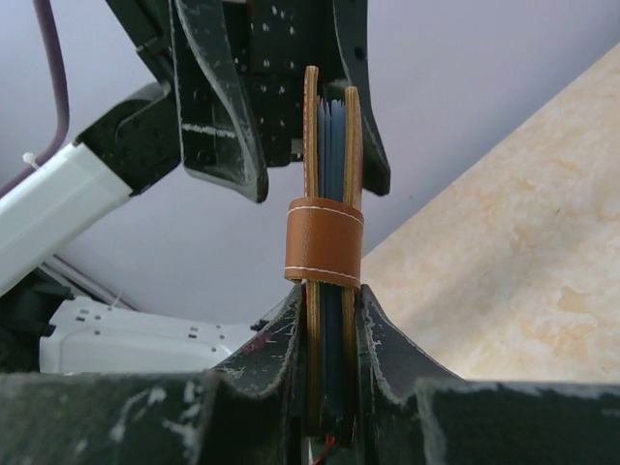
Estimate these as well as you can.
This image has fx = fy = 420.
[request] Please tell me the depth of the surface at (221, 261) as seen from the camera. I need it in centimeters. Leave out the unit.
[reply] 75.9
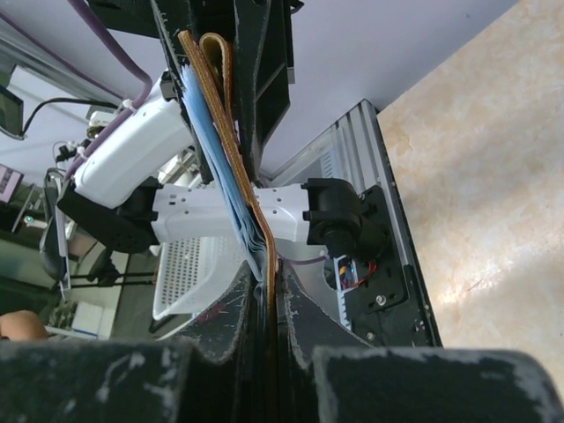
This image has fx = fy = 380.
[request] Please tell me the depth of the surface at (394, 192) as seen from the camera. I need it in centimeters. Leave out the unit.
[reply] 59.5
